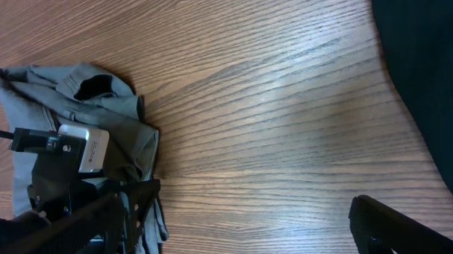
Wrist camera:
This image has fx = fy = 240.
<question>Compute the distance from the fingertips to the grey fabric near (x=52, y=96). In millimetres, please. Roughly is fine. Answer in JSON.</question>
<answer>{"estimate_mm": 364}</answer>
